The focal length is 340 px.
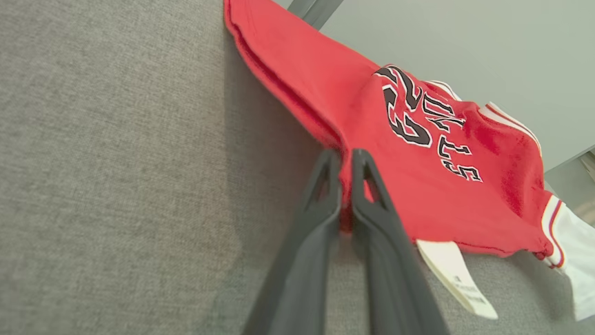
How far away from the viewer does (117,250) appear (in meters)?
0.120

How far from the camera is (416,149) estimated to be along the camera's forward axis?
10.14 inches

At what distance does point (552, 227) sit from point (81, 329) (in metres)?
0.360

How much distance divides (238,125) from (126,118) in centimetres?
5.3

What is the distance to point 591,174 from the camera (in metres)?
3.522

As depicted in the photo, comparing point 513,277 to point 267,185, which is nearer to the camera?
point 267,185

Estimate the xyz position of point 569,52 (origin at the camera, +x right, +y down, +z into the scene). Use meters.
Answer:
(0.613, -0.258, 0.674)

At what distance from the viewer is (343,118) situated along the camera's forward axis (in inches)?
8.98

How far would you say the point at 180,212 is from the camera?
0.456 ft

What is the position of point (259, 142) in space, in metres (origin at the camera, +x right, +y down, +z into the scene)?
(-0.020, -0.014, 0.183)

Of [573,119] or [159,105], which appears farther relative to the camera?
[573,119]

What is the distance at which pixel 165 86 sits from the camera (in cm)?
16.9

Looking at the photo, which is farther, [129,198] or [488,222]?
[488,222]

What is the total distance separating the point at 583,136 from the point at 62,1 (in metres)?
1.226

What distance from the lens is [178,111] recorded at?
0.164 meters

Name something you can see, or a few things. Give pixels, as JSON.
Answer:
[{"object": "red hem", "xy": [345, 181]}]

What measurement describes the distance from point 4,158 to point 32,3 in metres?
0.082

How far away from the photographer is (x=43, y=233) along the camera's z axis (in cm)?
11.1
